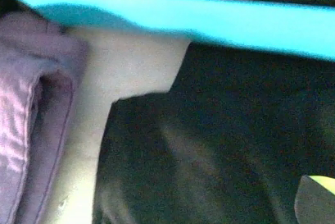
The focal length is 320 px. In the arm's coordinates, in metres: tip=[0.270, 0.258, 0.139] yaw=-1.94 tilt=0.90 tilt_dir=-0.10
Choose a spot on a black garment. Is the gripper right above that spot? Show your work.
Black garment: at (207, 186)
Going straight down, the gripper lands at: (198, 199)
Error right in the picture ~ 0.006 m
Error up in the picture ~ 0.007 m
Picture right, in the arm's axes = (cos(yaw), sin(yaw)) = (cos(-1.94), sin(-1.94)) = (-0.361, -0.933)
Picture up, in the arm's axes = (-sin(yaw), cos(yaw)) = (0.933, -0.361)
Move = error right * picture right + error up * picture up = 0.006 * (-0.361, -0.933) + 0.007 * (0.933, -0.361) = (0.004, -0.008) m
Target = tip + move = (0.270, 0.258) + (0.004, -0.008) = (0.274, 0.250) m
Distance to move = sqrt(0.004**2 + (-0.008)**2) = 0.009 m
Lined up (within 0.02 m)? 0.009 < 0.02, so yes
